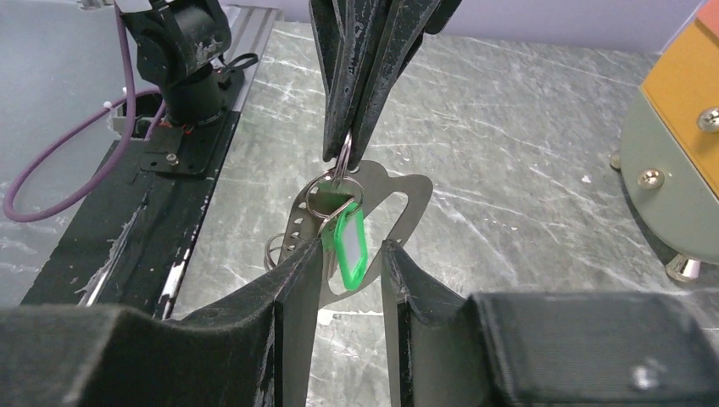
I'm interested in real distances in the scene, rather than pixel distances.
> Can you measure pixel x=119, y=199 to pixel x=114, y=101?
roughly 16.1 cm
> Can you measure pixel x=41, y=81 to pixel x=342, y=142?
roughly 55.9 cm
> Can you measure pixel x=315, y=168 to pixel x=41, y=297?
roughly 27.1 cm
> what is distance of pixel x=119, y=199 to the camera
It's 37.0 cm away.
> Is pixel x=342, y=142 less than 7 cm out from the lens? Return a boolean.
False
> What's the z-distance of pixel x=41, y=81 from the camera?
I'd say 47.4 cm.
